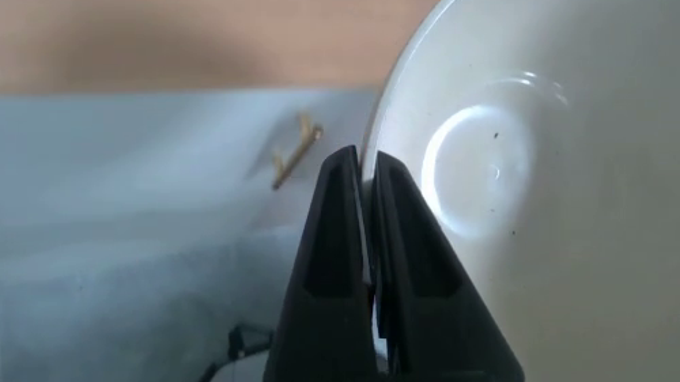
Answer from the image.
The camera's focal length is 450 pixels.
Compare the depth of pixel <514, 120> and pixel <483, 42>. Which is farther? pixel <514, 120>
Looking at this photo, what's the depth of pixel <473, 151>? about 16.3 cm
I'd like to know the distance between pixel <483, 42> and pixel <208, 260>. about 88.8 cm
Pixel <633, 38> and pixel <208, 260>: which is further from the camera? pixel <208, 260>
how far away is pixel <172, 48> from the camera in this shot about 23.9 cm
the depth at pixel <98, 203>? about 43.0 cm
